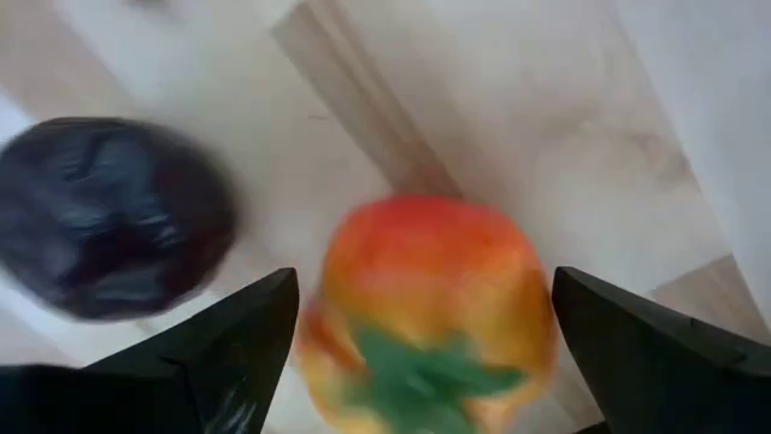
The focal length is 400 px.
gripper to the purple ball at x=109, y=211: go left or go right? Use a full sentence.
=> Compared with the jaws, the purple ball at x=109, y=211 is off to the left.
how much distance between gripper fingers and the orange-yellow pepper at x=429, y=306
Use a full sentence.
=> The distance from the fingertips to the orange-yellow pepper at x=429, y=306 is 1.0 cm.
